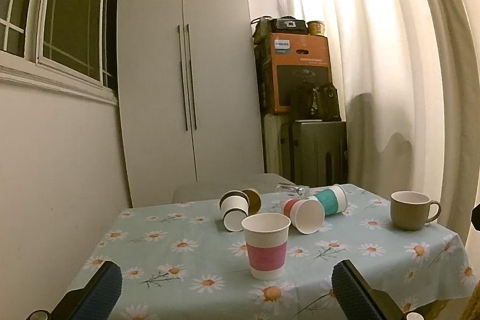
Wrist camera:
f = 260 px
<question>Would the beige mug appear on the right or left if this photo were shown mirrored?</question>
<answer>Left.</answer>
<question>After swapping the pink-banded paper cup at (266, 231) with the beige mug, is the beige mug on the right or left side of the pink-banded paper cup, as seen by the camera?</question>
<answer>Left.</answer>
